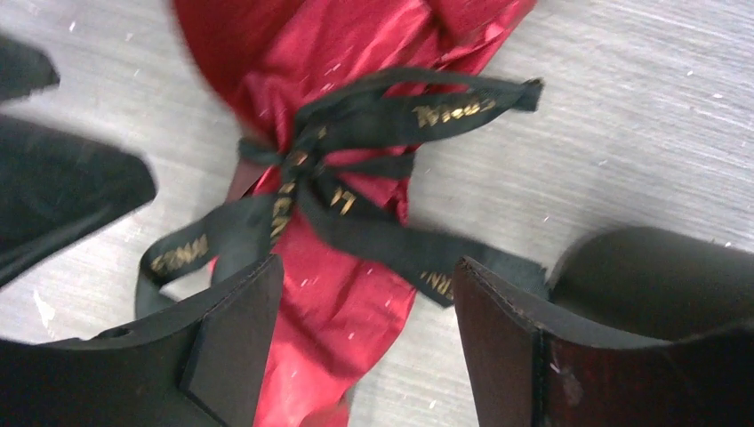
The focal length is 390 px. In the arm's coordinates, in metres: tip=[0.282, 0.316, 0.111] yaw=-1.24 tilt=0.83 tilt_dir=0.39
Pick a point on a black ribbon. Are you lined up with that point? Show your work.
Black ribbon: at (354, 119)
Where the gripper would land if lowered straight down: (371, 250)
Error right in the picture ≈ -0.008 m
Error up in the picture ≈ 0.064 m
Picture right, in the arm's axes = (cos(yaw), sin(yaw)) = (cos(-1.24), sin(-1.24)) = (0.325, -0.946)
Picture up, in the arm's axes = (-sin(yaw), cos(yaw)) = (0.946, 0.325)
Move = error right × picture right + error up × picture up = -0.008 × (0.325, -0.946) + 0.064 × (0.946, 0.325) = (0.058, 0.028) m
Goal = tip + move = (0.282, 0.316) + (0.058, 0.028) = (0.340, 0.344) m
Distance to move = √(0.058² + 0.028²) = 0.064 m
Lined up (within 0.02 m)? 0.064 ≥ 0.02, so no
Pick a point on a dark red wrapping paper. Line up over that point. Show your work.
Dark red wrapping paper: at (278, 49)
Where the gripper would land if lowered straight down: (371, 250)
Error right in the picture ≈ -0.037 m
Error up in the picture ≈ 0.088 m
Picture right, in the arm's axes = (cos(yaw), sin(yaw)) = (cos(-1.24), sin(-1.24)) = (0.325, -0.946)
Picture up, in the arm's axes = (-sin(yaw), cos(yaw)) = (0.946, 0.325)
Move = error right × picture right + error up × picture up = -0.037 × (0.325, -0.946) + 0.088 × (0.946, 0.325) = (0.071, 0.064) m
Goal = tip + move = (0.282, 0.316) + (0.071, 0.064) = (0.353, 0.380) m
Distance to move = √(0.071² + 0.064²) = 0.096 m
Lined up before the move (within 0.02 m)? 0.096 ≥ 0.02, so no
